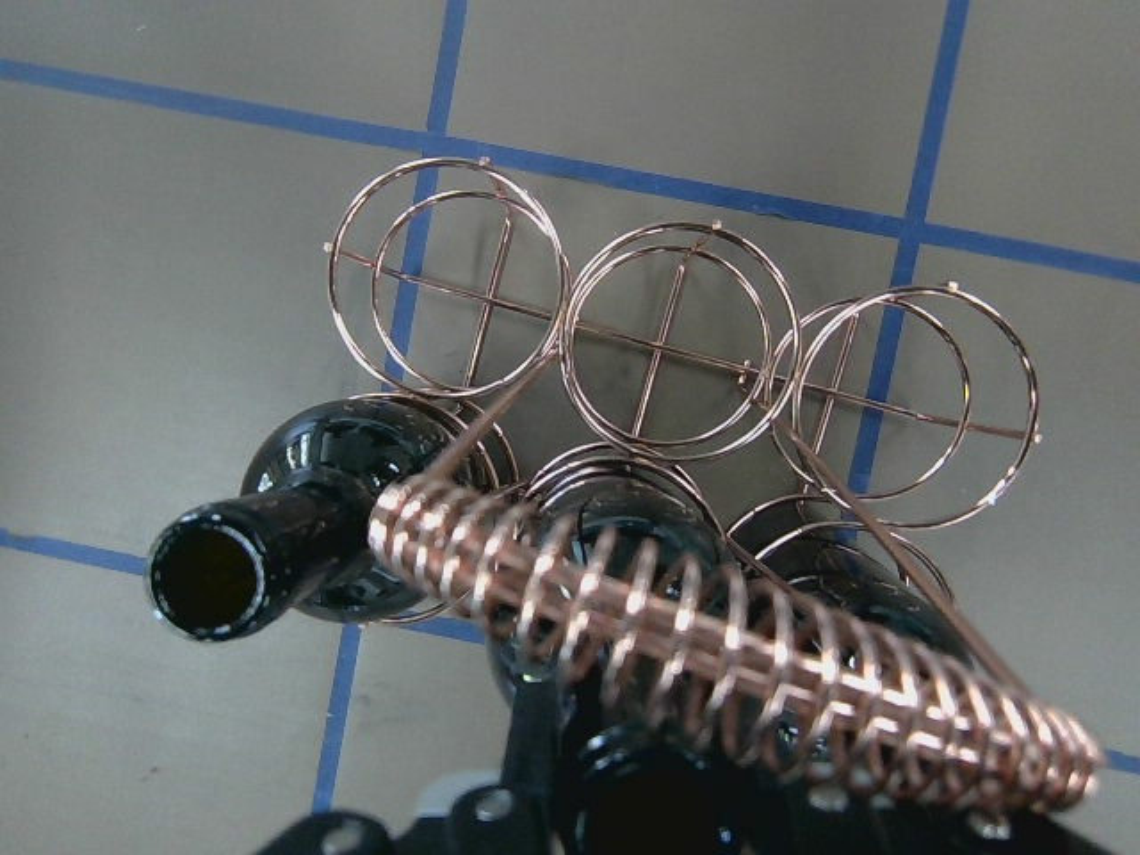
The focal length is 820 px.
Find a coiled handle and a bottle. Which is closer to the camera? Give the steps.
Coiled handle: pixel (920, 729), depth ≈ 9.3 cm
Bottle: pixel (268, 551), depth ≈ 16.4 cm
Comparison: 9.3 < 16.4
Closer: coiled handle
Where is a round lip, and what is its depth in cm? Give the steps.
Position in the image: (239, 627)
Edge pixels: (205, 517), (205, 640)
Span in the image = 640 - 517 = 123 px
True span ≈ 2.5 cm
Distance from the camera = focal length · true span / span in the image = 820 · 2.5 / 123 = 16.7 cm
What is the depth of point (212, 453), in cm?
42.5
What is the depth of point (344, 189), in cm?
41.0
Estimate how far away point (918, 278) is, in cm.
40.0
